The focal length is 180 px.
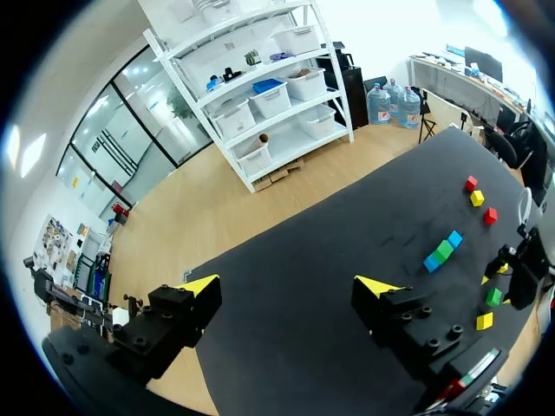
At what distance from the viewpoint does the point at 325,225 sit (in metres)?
0.425

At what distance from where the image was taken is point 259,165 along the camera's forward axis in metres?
1.546

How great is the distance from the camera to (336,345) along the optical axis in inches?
10.47

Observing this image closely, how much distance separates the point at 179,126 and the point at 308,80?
7.301 feet

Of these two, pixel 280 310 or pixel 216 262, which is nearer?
pixel 280 310

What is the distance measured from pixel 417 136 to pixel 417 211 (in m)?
1.697

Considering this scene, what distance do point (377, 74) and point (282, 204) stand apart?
1956 millimetres

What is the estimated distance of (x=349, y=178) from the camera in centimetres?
140.7

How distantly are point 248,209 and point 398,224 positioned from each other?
135.2cm

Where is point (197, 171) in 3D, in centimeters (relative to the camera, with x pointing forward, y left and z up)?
(236.2, 127.0, 58.5)

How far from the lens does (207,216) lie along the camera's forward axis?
5.630 ft

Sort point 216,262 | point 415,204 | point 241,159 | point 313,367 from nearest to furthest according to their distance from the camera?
point 313,367 < point 415,204 < point 216,262 < point 241,159

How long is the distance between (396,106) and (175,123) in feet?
10.009

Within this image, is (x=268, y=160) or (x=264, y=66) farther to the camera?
(x=268, y=160)

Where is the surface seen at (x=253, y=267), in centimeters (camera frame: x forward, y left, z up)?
(42.3, 7.8, -13.4)

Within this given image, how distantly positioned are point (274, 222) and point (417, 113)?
1869mm

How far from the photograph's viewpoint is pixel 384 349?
0.227m

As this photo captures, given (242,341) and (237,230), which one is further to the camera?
(237,230)

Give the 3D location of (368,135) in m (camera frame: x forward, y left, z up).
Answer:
(1.628, -0.859, 0.788)

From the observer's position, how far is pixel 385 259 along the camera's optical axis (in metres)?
0.330

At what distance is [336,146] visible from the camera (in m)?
1.682

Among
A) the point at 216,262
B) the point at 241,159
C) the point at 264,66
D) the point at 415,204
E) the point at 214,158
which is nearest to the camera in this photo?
the point at 415,204

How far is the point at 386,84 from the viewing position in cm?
150.7
